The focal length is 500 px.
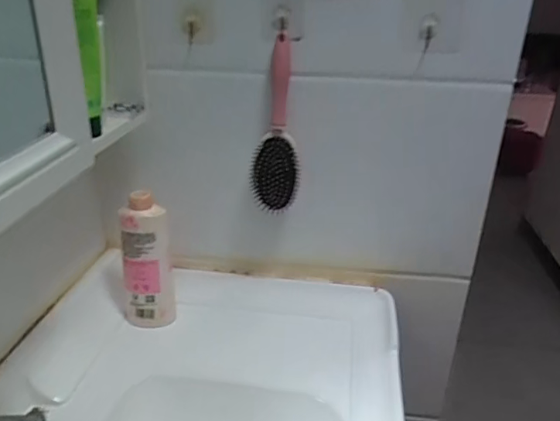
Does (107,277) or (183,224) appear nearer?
(107,277)

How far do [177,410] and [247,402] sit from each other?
8.4 centimetres

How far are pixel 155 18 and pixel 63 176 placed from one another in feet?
0.931

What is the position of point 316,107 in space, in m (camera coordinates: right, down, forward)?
(0.043, -0.120, 0.586)

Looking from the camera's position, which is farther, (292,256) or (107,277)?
(292,256)

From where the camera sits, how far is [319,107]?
586 millimetres

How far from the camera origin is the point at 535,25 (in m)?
0.663

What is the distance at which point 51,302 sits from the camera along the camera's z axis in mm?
641

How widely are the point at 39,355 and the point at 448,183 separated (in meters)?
0.642

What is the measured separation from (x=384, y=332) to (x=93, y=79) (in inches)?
20.01

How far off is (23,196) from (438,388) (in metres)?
0.732

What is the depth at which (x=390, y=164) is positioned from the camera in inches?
29.22

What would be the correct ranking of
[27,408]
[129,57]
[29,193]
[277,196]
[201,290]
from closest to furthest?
1. [29,193]
2. [27,408]
3. [129,57]
4. [277,196]
5. [201,290]

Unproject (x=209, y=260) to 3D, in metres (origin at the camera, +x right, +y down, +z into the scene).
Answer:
(-0.113, 0.079, 0.795)

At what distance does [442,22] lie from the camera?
2.044ft

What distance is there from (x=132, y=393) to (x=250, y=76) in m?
0.416

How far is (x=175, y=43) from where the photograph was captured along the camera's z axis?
67.2cm

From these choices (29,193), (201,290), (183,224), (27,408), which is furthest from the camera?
(183,224)

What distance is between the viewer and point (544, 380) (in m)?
1.530

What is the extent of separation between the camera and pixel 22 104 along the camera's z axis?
55.5 cm

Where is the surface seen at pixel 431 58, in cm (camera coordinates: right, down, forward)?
(19.2, -19.2, 63.2)

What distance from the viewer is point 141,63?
0.605 meters
